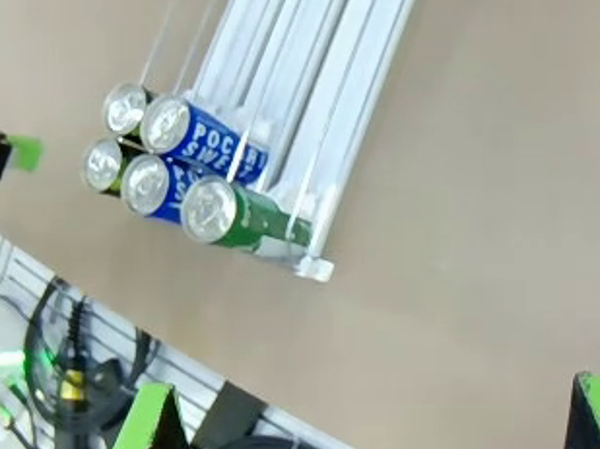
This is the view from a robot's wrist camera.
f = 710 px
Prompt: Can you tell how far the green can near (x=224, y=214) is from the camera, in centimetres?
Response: Approx. 53.0 centimetres

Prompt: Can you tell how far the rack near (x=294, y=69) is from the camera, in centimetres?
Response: Approx. 69.8 centimetres

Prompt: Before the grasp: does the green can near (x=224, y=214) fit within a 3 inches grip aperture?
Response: Yes

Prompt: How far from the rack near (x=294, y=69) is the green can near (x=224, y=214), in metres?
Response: Approx. 0.218 metres

